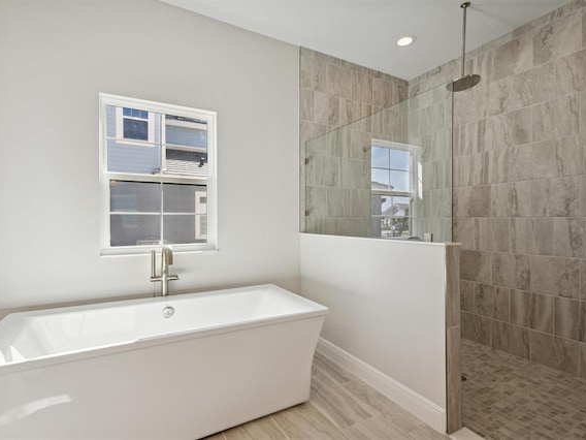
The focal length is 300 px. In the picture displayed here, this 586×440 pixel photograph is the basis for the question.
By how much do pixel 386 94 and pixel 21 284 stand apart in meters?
3.91

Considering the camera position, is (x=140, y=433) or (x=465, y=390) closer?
(x=140, y=433)

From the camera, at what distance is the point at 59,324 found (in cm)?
190

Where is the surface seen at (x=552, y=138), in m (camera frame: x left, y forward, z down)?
(-2.10, 2.42, -0.66)

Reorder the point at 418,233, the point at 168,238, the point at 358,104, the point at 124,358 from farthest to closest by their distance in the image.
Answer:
the point at 358,104 → the point at 168,238 → the point at 418,233 → the point at 124,358

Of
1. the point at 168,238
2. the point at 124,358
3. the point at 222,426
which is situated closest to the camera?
the point at 124,358

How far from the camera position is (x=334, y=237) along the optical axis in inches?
103

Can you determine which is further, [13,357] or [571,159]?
[571,159]

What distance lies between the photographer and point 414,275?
1.91 meters

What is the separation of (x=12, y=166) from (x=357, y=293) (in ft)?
8.40

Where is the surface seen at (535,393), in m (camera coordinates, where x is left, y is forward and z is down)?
(-1.70, 2.09, 1.21)

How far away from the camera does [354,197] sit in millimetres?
2672

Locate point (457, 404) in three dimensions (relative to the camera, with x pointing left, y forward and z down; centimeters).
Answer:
(-96, 174, 107)

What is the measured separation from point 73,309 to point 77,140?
117 cm

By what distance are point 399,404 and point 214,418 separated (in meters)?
1.18

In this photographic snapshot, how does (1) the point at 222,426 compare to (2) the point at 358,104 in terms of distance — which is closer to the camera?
(1) the point at 222,426

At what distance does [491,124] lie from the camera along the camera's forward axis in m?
2.86

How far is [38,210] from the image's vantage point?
2.04m

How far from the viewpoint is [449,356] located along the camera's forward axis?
5.63 ft

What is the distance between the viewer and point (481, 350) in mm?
2800

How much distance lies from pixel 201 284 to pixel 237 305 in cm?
38

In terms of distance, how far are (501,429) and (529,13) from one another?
312 centimetres

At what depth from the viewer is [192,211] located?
265cm
